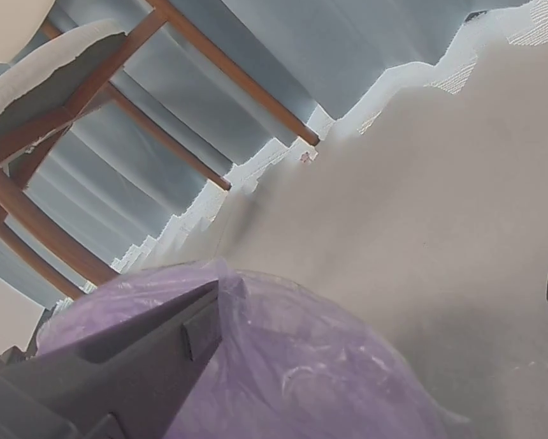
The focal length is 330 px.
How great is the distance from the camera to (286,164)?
2.410 feet

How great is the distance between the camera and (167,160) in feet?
3.055

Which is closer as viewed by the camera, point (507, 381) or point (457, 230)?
point (507, 381)

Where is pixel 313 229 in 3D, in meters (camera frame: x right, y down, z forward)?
(0.058, 0.015, 0.515)

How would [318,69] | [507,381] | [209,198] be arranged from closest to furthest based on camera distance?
[507,381] < [318,69] < [209,198]

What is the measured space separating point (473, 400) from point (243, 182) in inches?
28.94

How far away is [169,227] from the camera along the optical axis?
1.089 m

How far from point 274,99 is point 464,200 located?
428 mm

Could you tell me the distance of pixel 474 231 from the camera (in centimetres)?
28.2

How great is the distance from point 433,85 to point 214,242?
582 mm

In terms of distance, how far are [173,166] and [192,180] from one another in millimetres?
67

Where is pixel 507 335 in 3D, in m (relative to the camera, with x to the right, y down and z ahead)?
(0.169, 0.103, 0.217)

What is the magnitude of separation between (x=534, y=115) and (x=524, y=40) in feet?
0.534

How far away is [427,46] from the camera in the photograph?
0.416m

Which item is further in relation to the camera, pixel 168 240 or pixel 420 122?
pixel 168 240

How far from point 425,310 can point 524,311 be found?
0.308 ft

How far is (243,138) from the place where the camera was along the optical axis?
0.820 m

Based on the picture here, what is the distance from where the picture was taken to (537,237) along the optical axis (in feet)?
0.734

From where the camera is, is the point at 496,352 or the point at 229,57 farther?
the point at 229,57

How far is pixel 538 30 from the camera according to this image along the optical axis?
0.992 ft

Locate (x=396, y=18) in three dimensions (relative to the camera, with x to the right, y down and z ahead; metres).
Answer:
(0.169, -0.297, 0.408)

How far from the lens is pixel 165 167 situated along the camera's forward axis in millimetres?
943

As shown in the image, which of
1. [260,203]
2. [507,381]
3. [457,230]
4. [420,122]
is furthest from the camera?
[260,203]
